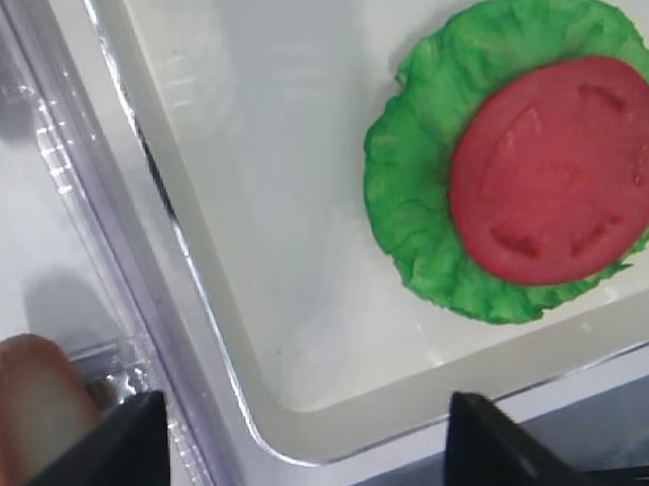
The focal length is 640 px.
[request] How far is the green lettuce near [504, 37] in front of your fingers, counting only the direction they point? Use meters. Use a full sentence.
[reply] Counting only the direction the gripper points, the green lettuce near [504, 37] is ahead of the jaw tips by 0.129 meters.
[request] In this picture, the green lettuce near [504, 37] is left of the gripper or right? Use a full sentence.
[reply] To reach the green lettuce near [504, 37], the hand has to go right.
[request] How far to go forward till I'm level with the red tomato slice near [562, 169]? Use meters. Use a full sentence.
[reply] Looking down the gripper's axis, the fingertips are behind the red tomato slice near [562, 169] by 0.120 meters.
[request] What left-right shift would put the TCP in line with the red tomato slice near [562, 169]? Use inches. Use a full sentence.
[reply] The lateral move that lines the hand up with the red tomato slice near [562, 169] is 3.5 inches right.
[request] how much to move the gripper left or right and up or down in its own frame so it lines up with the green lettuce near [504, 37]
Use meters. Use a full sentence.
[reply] The in-plane displacement from the gripper axis to the green lettuce near [504, 37] amounts to 0.068 meters right and 0.063 meters up.
